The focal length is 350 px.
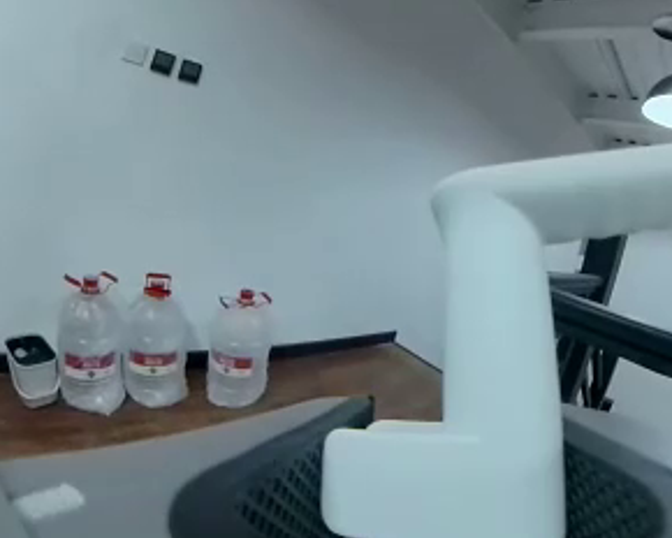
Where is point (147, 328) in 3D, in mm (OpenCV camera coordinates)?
(-782, 247, 1461)

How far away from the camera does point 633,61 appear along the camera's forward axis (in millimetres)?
2106

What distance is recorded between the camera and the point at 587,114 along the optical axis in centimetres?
317.3

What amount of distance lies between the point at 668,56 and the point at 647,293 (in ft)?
11.423

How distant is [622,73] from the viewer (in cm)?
238.4

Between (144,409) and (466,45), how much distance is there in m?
2.799

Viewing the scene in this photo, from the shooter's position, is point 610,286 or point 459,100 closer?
point 610,286

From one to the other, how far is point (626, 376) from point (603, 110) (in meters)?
3.893

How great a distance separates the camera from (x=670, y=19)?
0.999 meters

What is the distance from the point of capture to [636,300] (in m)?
3.876

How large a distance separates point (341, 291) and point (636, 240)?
15.185 ft

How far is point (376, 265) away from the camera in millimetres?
2362

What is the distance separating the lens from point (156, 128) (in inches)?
56.58

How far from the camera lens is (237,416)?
1623 mm

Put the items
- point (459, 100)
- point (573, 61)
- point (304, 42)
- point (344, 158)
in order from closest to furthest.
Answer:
point (304, 42) < point (344, 158) < point (459, 100) < point (573, 61)

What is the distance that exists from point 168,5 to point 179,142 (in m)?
0.578

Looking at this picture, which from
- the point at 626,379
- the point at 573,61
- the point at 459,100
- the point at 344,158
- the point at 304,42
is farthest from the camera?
the point at 626,379

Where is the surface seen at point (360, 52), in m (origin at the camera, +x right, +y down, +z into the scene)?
(0.075, -1.176, 1.722)

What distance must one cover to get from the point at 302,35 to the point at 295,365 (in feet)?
5.900

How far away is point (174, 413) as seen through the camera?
60.16 inches

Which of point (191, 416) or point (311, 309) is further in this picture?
point (311, 309)

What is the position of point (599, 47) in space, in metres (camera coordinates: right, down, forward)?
(2.301, -2.063, 2.196)

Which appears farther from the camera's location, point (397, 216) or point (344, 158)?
point (397, 216)
